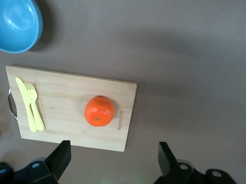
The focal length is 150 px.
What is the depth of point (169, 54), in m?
0.355
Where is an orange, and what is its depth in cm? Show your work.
Position in the image: (99, 111)
Endpoints: (90, 124), (107, 99)
Apparent size = √((107 − 90)² + (124 − 99)²) = 30 px
Actual size ≈ 7.5 cm
Distance = focal length × actual size / apparent size = 150 × 7.5 / 30 = 37.5 cm
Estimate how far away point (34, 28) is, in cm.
31.9
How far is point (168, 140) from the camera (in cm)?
47.2
